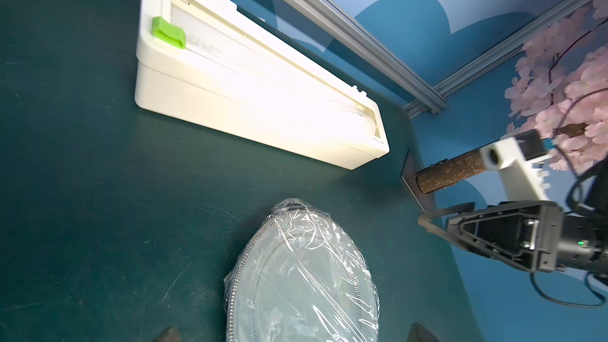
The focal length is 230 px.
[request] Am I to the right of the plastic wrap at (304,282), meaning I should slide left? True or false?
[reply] False
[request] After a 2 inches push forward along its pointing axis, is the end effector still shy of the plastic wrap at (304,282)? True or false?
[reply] True
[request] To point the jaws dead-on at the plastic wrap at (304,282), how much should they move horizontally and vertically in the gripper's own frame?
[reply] 0.4 inches right, 4.8 inches down
